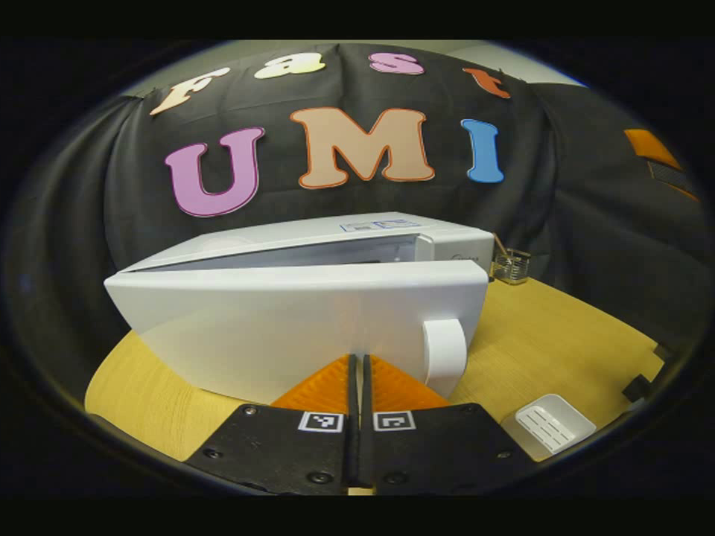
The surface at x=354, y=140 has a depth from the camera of 52.6 centimetres.
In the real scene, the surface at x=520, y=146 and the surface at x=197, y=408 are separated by 113.7 centimetres, point to point.
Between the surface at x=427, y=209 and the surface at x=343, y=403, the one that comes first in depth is the surface at x=343, y=403.
